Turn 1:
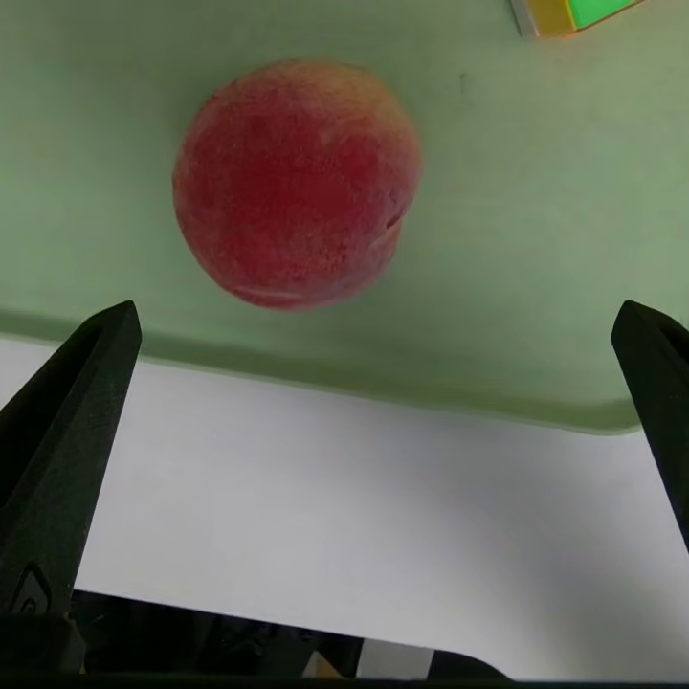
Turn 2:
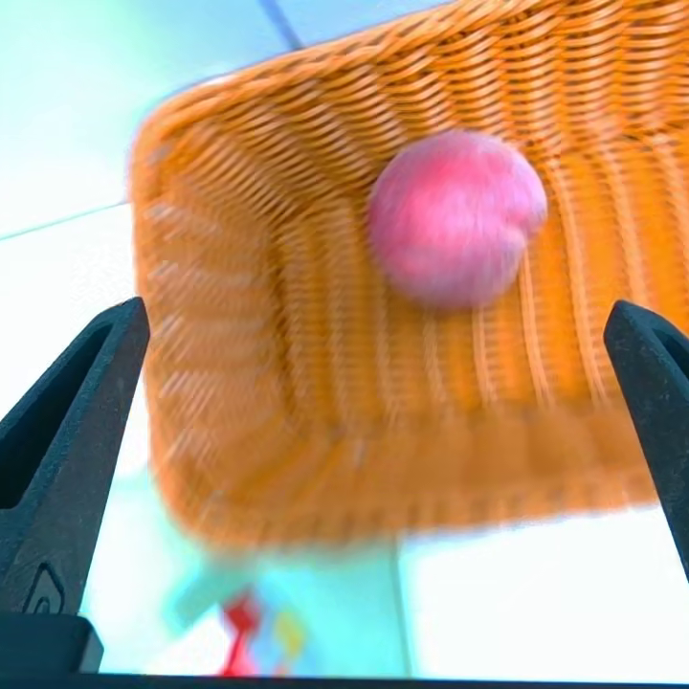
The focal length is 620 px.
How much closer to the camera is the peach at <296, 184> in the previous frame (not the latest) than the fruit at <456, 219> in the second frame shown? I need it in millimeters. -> 89 mm.
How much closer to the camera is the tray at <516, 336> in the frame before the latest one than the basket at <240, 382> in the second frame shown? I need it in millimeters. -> 67 mm.
